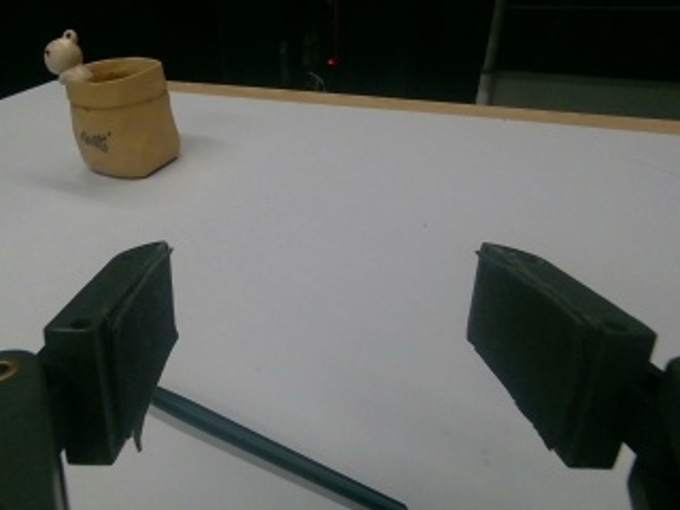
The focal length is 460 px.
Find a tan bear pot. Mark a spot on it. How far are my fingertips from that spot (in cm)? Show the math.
Where the fingertips would meet: at (318, 281), depth ~ 11.2 cm
Tan bear pot: at (124, 126), depth ~ 34.1 cm
Forward = object depth - fingertip depth = 34.1 - 11.2 = 22.9 cm
Right of the fingertips ~ -12.5 cm
Down from the fingertips ~ -10.1 cm
Distance = sqrt(forward**2 + right**2 + down**2) = sqrt(22.9**2 + (-12.5)**2 + (-10.1)**2) = 28.0 cm
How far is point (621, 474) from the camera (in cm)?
14.3
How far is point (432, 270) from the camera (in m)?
0.239
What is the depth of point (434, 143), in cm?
36.8
